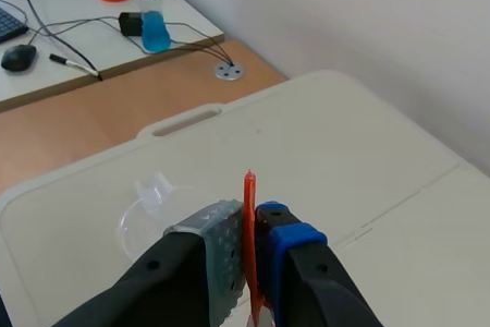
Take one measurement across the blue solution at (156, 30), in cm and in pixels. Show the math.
Actual size ≈ 9.3 cm
Edges: (156, 11), (156, 51)
Size in the image = 51 - 11 = 40 px
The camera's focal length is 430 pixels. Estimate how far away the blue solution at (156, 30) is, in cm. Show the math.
Depth = focal length · actual size / size in the image = 430 · 9.3 / 40 = 100.0 cm
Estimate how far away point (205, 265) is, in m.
0.103
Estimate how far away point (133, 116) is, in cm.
91.1
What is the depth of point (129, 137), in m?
0.870
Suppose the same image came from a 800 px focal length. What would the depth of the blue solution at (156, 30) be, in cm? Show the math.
Depth = focal length · actual size / size in the image = 800 · 9.3 / 40 = 186.0 cm
